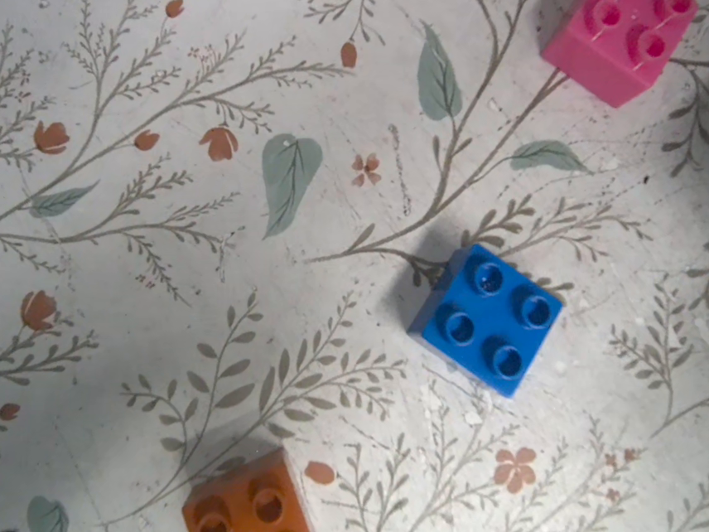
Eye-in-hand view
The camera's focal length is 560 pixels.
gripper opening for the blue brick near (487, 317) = 0.034 meters.
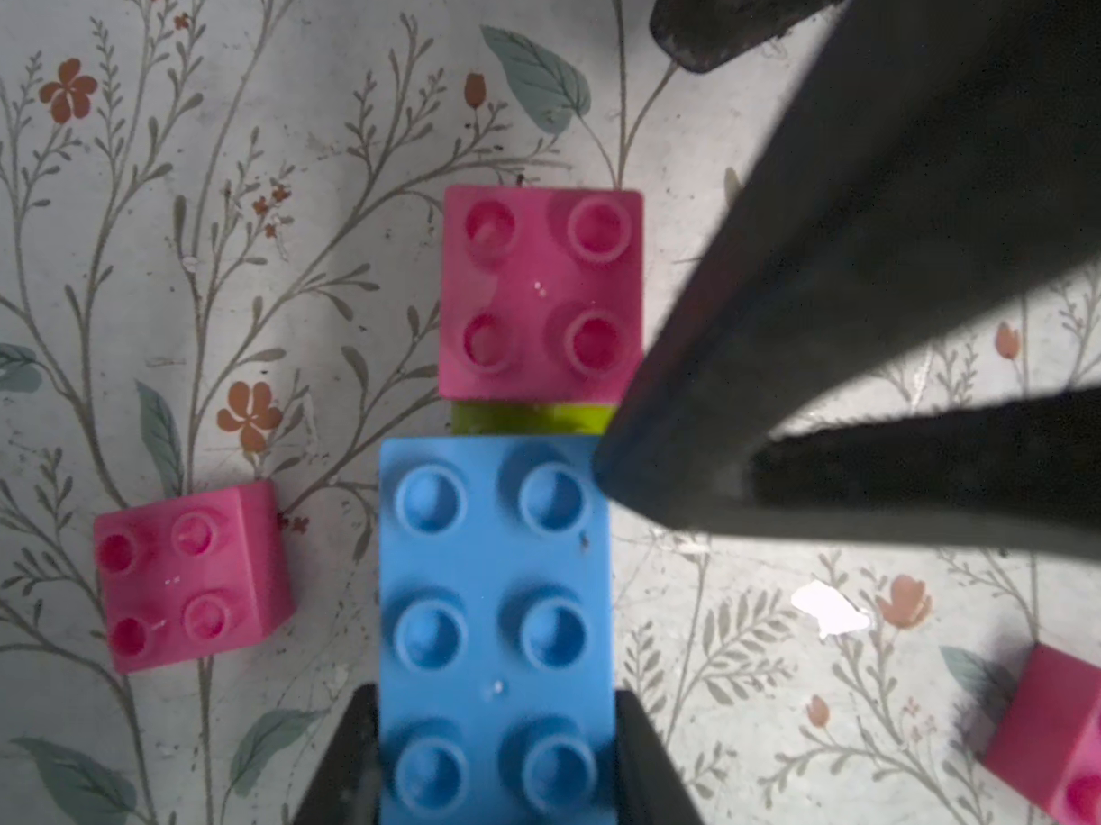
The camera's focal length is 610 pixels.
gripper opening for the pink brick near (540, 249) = 0.030 meters.
